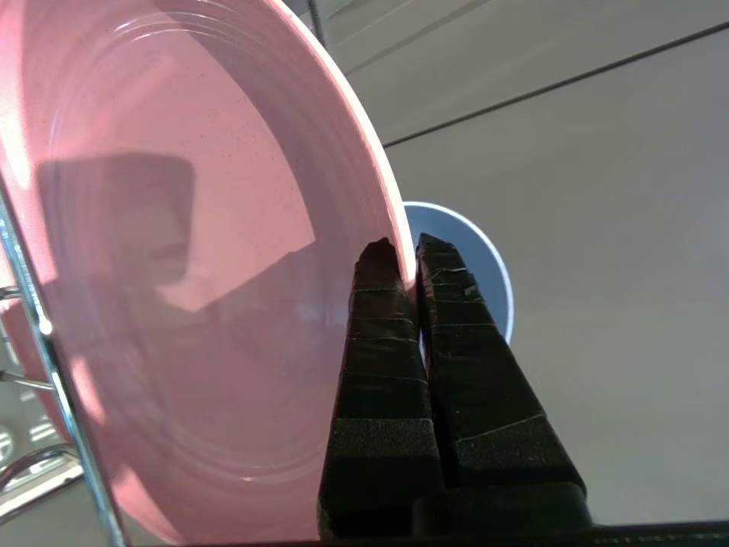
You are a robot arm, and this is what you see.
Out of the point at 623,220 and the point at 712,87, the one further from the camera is the point at 623,220.
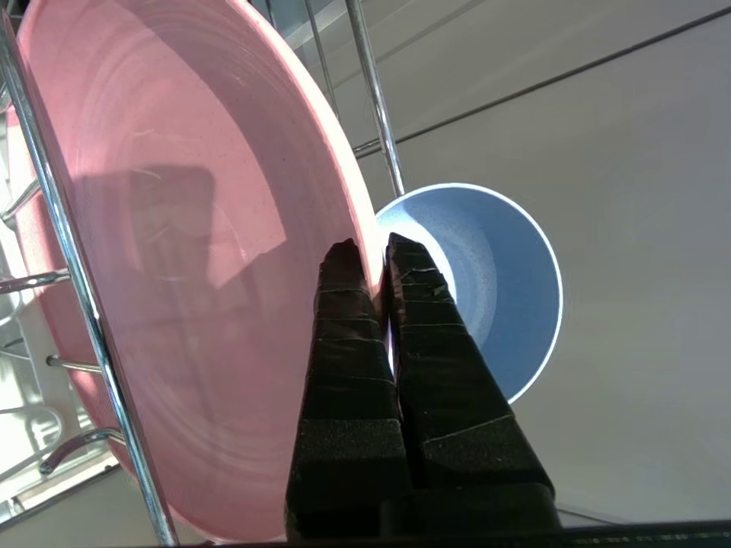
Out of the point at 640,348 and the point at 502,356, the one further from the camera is the point at 640,348.
